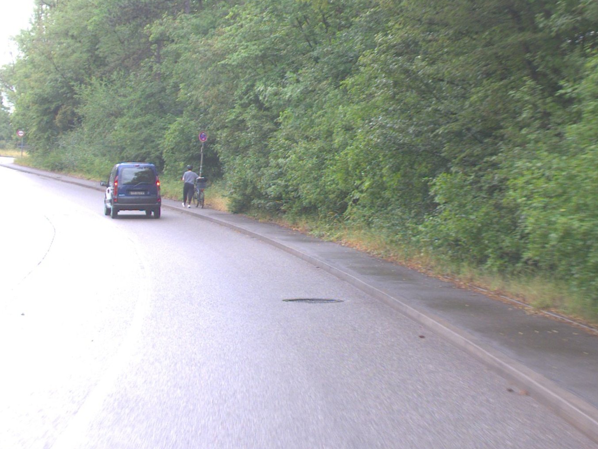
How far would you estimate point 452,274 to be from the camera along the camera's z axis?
77.5 feet

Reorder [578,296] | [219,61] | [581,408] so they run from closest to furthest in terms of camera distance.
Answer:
[581,408], [578,296], [219,61]

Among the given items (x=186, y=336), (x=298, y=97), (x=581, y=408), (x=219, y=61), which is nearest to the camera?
(x=581, y=408)

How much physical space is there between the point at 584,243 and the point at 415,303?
4.69 meters

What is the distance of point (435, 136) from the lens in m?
26.1

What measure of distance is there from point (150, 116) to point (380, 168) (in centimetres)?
4602

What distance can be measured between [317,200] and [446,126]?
15.2m

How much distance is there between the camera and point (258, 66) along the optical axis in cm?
4976

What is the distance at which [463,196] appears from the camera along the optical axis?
23162mm

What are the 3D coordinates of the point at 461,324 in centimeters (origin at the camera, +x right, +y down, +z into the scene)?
(172, 105, 1606)

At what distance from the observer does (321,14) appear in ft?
144

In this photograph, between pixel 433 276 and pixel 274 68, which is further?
pixel 274 68

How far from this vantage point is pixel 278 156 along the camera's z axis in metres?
45.1

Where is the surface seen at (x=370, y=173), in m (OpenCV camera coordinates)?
(1.36, -0.97, 28.93)

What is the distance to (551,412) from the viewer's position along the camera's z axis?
10.6m

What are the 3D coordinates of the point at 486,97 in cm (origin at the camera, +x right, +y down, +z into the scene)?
(338, -228, 2733)

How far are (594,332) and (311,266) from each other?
12.8 m

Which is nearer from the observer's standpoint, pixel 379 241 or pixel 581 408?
pixel 581 408

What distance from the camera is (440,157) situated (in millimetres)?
27347

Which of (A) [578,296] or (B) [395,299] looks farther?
(B) [395,299]

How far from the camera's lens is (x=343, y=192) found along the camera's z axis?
35388mm

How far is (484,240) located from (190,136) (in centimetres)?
4124

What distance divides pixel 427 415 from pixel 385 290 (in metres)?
10.6
